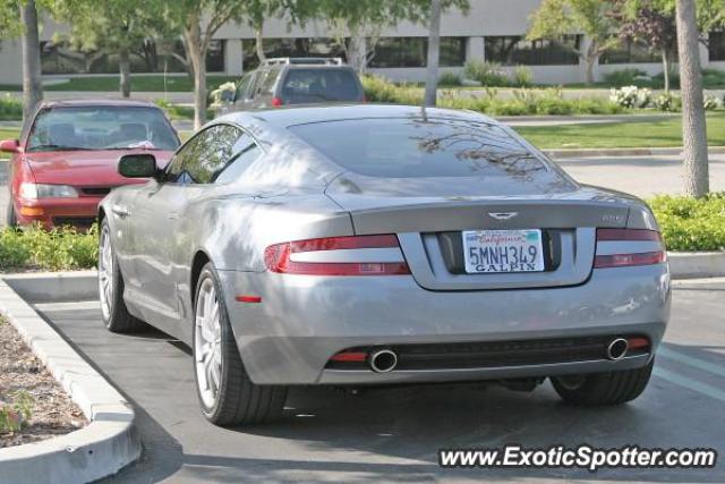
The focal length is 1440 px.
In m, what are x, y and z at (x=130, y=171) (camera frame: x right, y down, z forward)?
(-1.41, -0.43, 8.77)

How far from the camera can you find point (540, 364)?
6461mm

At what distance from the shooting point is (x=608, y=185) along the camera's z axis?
21.9 meters

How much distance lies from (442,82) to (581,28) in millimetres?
8042

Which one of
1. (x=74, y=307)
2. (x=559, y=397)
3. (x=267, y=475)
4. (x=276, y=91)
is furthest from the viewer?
(x=276, y=91)

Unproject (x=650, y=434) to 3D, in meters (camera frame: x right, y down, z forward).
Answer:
(1.36, 0.91, 6.77)

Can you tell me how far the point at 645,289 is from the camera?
6.59m

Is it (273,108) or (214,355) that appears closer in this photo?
(214,355)

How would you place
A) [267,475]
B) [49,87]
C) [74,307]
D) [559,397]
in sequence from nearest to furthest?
[267,475] < [559,397] < [74,307] < [49,87]

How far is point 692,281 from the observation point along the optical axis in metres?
12.1

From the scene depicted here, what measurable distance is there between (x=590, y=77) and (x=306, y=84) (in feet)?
158

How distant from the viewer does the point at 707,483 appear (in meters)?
5.93

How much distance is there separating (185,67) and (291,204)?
65.4m

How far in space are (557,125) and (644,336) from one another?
30.6 meters

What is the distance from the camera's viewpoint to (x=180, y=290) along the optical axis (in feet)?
25.1

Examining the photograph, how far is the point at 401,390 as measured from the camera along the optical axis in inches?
307

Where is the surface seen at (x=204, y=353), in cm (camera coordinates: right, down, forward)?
(-79, 56, 721)

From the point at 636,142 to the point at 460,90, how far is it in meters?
21.4

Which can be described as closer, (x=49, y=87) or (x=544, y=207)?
(x=544, y=207)

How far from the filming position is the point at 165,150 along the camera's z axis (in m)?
14.5

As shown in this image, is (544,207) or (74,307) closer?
(544,207)

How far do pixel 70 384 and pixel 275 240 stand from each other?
141cm

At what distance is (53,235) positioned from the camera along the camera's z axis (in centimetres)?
1264
